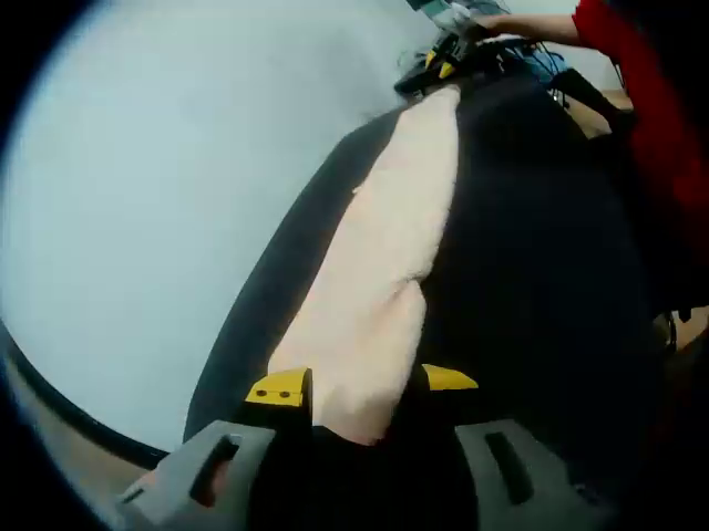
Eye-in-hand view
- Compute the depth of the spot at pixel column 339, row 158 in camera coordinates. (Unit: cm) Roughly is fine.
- Around 63 centimetres
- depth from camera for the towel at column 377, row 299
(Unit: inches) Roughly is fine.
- Around 8 inches
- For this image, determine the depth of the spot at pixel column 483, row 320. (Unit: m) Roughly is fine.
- Around 0.14 metres
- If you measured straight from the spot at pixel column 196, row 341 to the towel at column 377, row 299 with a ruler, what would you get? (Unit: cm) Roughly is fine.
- Around 49 centimetres
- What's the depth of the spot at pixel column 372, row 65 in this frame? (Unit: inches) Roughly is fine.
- Around 38 inches
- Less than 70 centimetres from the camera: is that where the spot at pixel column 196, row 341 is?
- Yes
